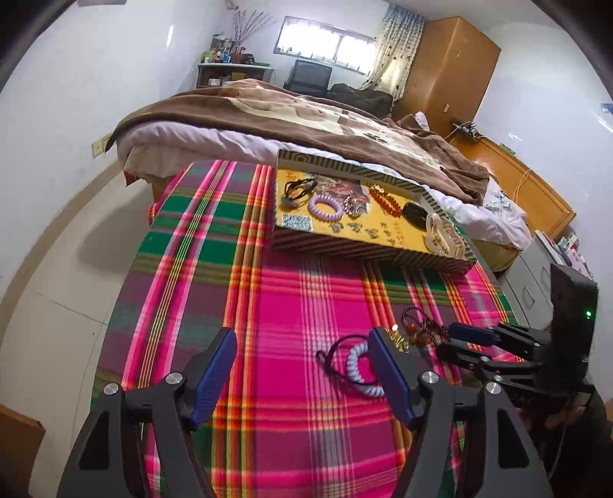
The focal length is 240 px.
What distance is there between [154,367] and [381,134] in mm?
1483

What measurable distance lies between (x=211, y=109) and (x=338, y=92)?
6.451 feet

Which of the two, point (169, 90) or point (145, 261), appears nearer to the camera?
point (145, 261)

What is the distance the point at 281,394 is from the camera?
6.30 inches

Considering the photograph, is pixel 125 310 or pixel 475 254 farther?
pixel 475 254

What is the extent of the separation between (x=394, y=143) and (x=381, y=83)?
69.08 inches

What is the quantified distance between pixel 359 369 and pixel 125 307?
0.715ft

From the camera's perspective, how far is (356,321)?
224 millimetres

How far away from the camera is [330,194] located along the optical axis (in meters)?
0.370

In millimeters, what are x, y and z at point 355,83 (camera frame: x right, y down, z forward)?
(600, -2142, 2060)

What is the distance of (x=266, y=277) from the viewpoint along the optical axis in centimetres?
23.2

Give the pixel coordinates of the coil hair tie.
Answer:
(360, 368)

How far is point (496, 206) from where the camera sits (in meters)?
0.926

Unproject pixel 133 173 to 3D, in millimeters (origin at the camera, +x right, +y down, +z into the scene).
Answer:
(-548, -305, 564)

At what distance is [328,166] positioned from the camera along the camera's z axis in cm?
41.6

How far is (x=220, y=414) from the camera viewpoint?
0.137m

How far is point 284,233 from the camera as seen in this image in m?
0.241

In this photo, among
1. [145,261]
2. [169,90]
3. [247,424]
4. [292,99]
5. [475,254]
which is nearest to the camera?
[247,424]
